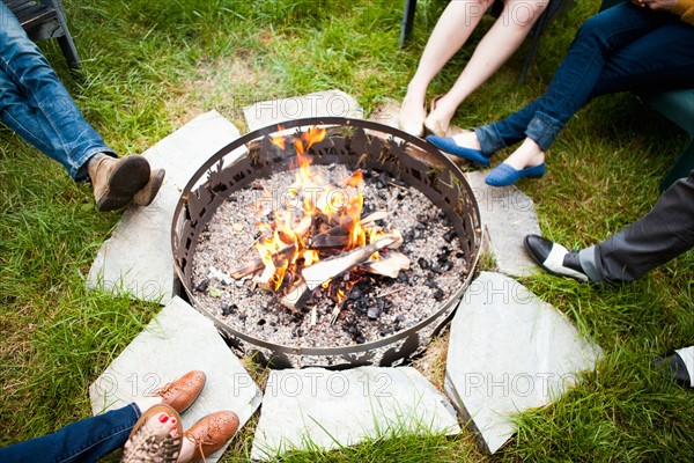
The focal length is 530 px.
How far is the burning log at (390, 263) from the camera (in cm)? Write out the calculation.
Opposite edges: (368, 261), (407, 269)
Real span ≈ 17.4 cm
Apparent span = √((407 - 368)² + (269 - 261)²) = 40 px
Depth = focal length · real span / apparent span = 530 · 17.4 / 40 = 230.6 cm
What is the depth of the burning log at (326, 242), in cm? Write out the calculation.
Opposite edges: (309, 241), (349, 241)
Real span ≈ 17.0 cm
Apparent span = 349 - 309 = 40 px
Depth = focal length · real span / apparent span = 530 · 17.0 / 40 = 225.2 cm
